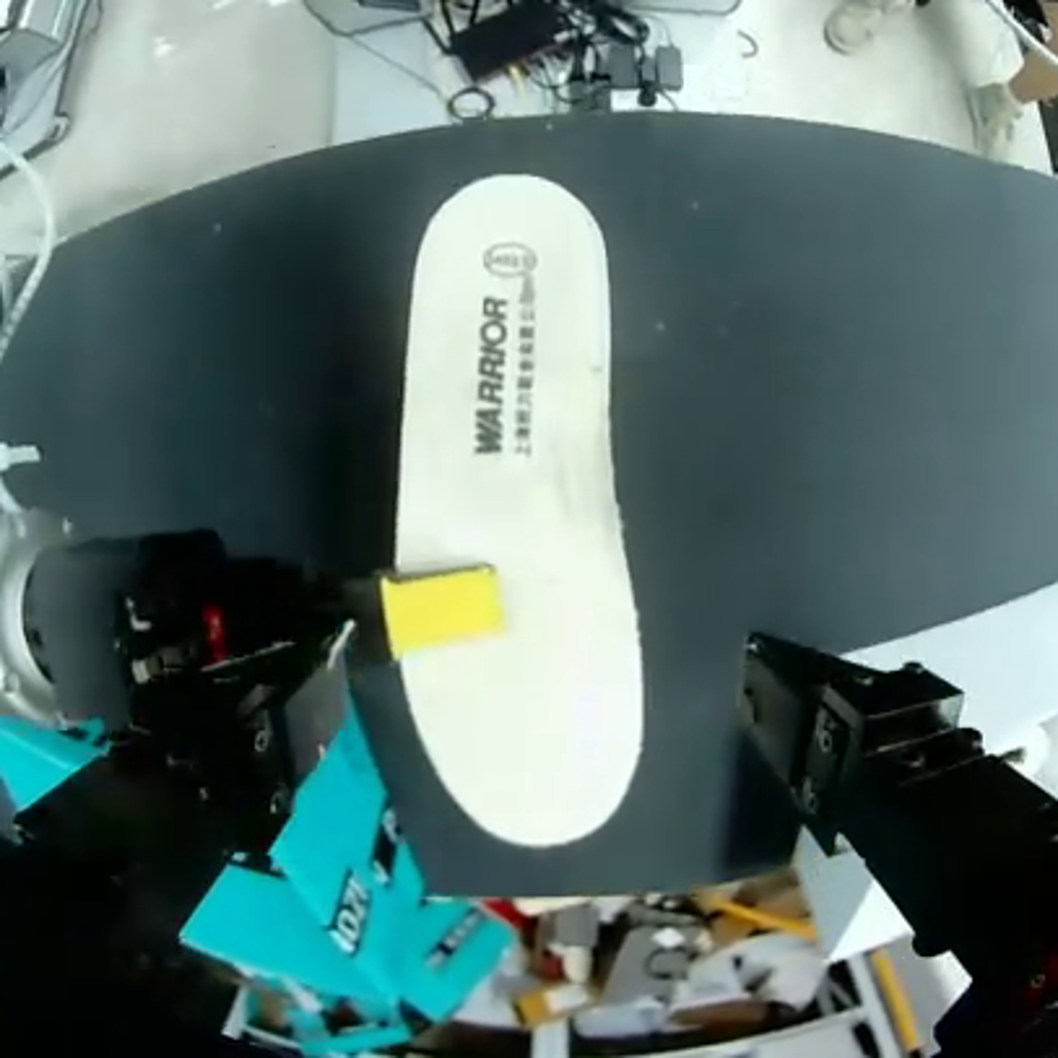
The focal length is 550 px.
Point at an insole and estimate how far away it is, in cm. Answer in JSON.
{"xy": [513, 518], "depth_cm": 17.9}
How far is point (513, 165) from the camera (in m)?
0.292
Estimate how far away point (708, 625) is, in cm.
35.5
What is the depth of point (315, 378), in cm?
32.5
